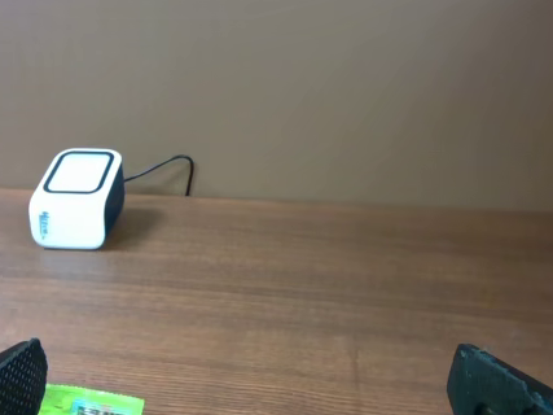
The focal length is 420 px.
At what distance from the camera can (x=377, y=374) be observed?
1.105 ft

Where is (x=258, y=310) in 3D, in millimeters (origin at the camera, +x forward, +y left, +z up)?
(399, 18, -98)

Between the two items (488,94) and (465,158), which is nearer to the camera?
(488,94)

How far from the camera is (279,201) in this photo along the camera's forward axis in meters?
0.628

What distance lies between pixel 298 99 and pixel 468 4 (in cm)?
23.1

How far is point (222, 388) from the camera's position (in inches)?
12.35

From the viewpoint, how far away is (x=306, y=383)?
0.323 metres

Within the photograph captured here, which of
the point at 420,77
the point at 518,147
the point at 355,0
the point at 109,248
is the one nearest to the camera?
the point at 109,248

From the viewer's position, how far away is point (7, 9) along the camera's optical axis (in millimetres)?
524

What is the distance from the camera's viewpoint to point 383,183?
62.6cm

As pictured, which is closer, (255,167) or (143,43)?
(143,43)

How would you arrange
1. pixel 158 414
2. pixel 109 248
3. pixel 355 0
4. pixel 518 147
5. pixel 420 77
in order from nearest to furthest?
pixel 158 414 → pixel 109 248 → pixel 355 0 → pixel 420 77 → pixel 518 147

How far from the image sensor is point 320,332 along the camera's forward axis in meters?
0.376

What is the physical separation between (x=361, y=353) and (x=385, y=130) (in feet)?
1.104

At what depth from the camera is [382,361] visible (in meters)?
0.350

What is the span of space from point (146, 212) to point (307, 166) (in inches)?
9.36

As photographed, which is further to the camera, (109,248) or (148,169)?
(148,169)

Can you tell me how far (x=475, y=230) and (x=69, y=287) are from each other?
503 millimetres

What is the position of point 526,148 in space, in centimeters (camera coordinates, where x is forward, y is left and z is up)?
(60.1, -34.3, 8.1)

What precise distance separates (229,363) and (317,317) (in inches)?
3.89

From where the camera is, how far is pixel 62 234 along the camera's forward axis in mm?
465

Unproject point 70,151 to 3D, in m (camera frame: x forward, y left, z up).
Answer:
(0.527, 0.268, 0.073)

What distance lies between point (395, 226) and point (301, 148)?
6.61 inches
